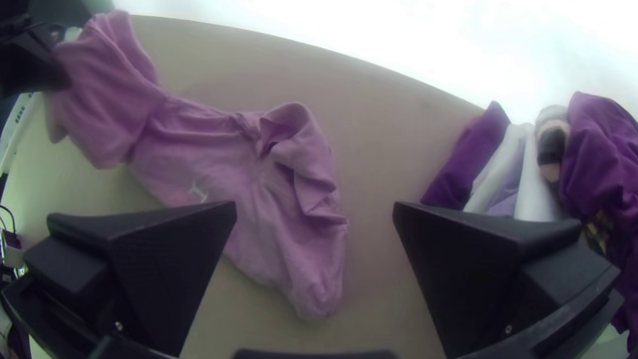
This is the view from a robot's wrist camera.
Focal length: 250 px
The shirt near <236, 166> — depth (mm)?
279 mm
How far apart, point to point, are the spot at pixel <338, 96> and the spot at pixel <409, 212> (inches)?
10.3 in
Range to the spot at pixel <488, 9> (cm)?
28.0 cm
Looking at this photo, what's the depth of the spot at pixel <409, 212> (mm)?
94 mm
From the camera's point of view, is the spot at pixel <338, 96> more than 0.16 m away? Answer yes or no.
yes
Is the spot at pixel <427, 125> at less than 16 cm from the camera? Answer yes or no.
no
